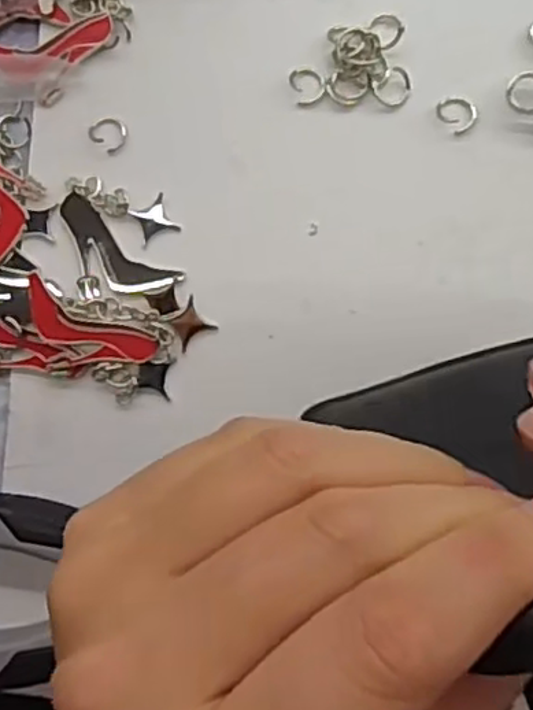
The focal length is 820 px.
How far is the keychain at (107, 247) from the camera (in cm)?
27.1
